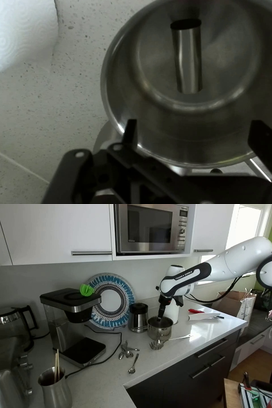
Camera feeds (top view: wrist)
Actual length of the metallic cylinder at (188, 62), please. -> 8.5 centimeters
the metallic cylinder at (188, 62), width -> 2.9 centimeters
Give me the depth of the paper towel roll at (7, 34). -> 18.3 centimeters
